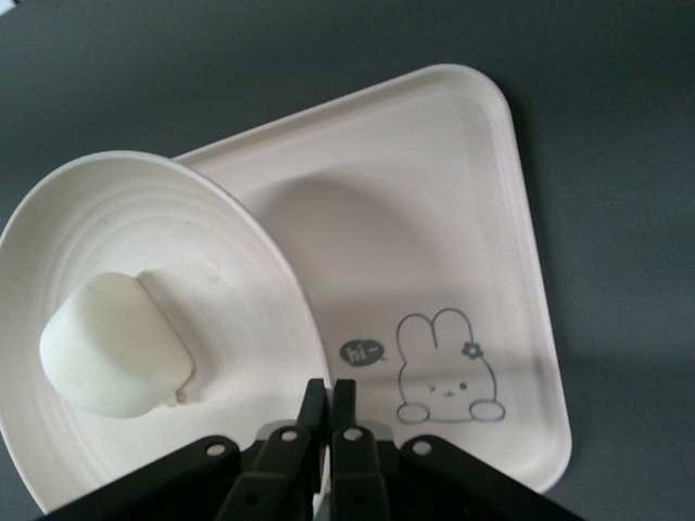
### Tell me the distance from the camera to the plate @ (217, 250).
18.0 cm.

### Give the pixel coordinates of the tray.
(436, 197)

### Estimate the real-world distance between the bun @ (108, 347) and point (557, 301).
19.5 cm.

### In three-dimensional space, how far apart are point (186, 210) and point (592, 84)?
18.7 cm.

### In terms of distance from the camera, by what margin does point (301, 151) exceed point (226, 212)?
6.5 cm.

